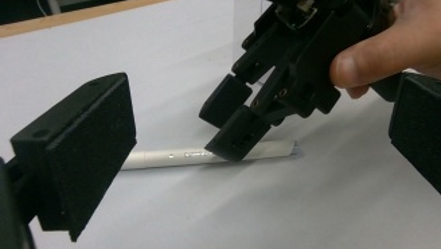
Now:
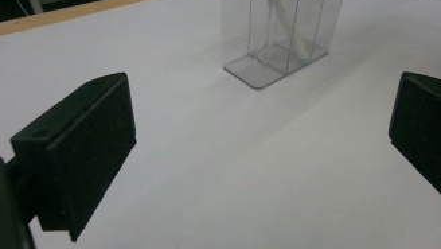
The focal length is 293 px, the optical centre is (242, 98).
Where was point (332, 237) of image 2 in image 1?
[330, 221]
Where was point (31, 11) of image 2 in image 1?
[49, 12]
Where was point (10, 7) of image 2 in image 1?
[29, 7]
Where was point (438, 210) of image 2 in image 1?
[431, 201]
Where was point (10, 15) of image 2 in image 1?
[29, 15]
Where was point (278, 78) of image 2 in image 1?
hidden
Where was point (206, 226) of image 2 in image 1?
[214, 206]
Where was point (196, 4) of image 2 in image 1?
[209, 7]
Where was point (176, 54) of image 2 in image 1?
[189, 53]
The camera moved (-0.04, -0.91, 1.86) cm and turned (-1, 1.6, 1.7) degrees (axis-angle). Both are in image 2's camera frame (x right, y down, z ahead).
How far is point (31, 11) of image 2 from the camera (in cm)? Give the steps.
Same point in image 1: (49, 12)
Lens distortion: small
With the camera's turn undone = (49, 12) rotated by (1, -1.6, -1.7) degrees = (33, 11)
Parallax in x = 33 - 31 = 2 px, too small to triangulate
Depth by eye: about 155.5 cm
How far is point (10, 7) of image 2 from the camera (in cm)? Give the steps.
Same point in image 1: (29, 7)
Lens distortion: small
With the camera's turn undone = (29, 7) rotated by (1, -1.6, -1.7) degrees = (12, 6)
Parallax in x = 12 - 10 = 2 px, too small to triangulate
Depth by eye: about 150.3 cm
